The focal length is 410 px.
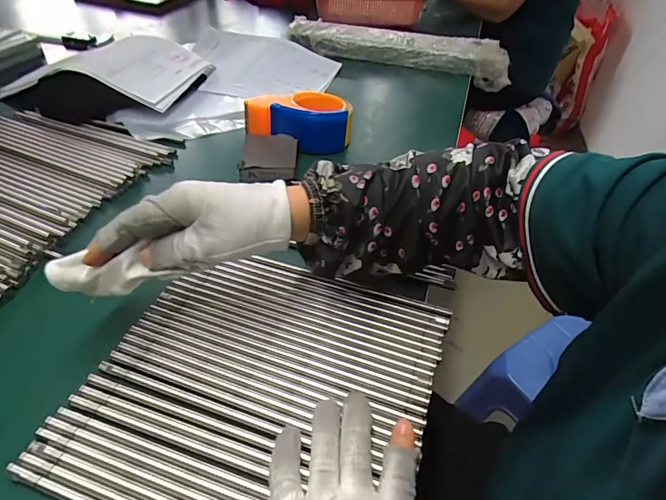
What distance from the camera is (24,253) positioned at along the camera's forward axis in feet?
1.239

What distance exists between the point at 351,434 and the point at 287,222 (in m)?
0.149

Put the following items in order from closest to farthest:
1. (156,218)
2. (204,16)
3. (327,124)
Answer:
(156,218), (327,124), (204,16)

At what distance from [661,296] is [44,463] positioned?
0.378m

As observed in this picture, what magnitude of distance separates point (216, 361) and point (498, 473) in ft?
0.799

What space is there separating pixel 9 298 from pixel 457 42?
837 mm

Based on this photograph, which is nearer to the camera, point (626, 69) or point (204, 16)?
point (204, 16)

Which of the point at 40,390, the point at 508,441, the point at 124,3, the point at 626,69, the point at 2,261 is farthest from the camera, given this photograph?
the point at 626,69

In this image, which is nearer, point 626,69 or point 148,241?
point 148,241

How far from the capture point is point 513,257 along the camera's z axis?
1.027 ft

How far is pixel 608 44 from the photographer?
70.39 inches

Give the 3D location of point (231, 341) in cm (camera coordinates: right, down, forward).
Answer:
(-8.4, 7.6, 33.7)

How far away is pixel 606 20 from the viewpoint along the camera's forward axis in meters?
1.817

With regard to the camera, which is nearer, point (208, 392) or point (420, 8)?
point (208, 392)

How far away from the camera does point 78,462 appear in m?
0.264

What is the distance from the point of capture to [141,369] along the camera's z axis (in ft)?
1.034

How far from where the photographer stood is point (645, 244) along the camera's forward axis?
8.79 inches

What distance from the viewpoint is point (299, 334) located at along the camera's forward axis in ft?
1.133

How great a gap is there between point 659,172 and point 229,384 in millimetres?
311

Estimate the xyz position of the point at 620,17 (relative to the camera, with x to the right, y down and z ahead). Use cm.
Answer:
(126.4, -102.4, 179.3)

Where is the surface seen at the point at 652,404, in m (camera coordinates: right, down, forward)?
(0.130, 0.063, 0.165)

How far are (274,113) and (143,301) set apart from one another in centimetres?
29.7

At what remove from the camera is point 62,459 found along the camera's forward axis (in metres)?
0.265
